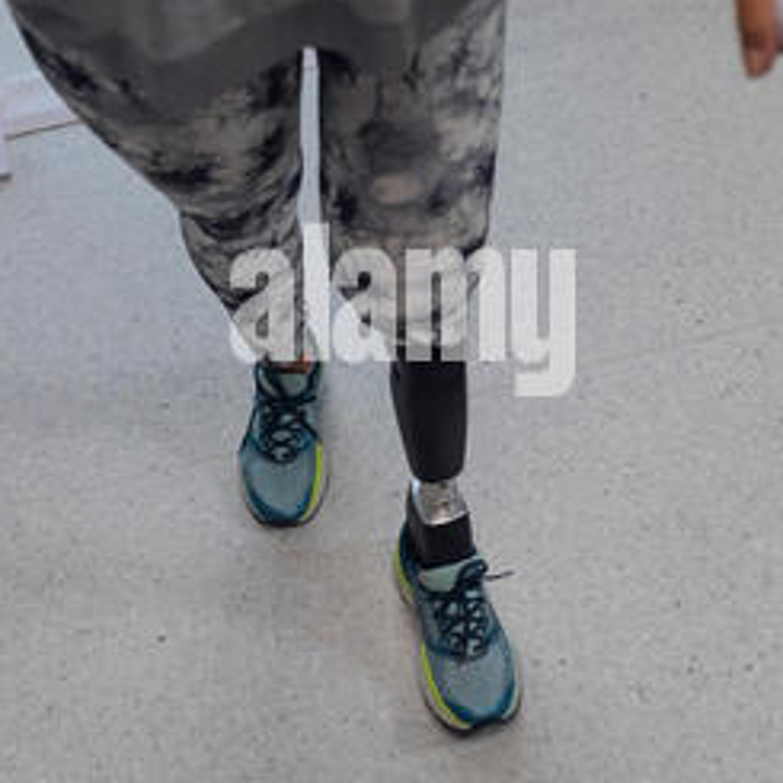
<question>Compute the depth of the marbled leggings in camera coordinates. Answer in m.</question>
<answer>1.45 meters.</answer>
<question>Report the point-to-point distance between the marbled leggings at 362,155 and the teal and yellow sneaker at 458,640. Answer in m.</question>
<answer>0.62 meters.</answer>
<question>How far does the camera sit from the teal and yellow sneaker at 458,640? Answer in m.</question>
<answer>1.85 meters.</answer>
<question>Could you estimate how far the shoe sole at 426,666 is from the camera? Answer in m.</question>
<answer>1.87 meters.</answer>
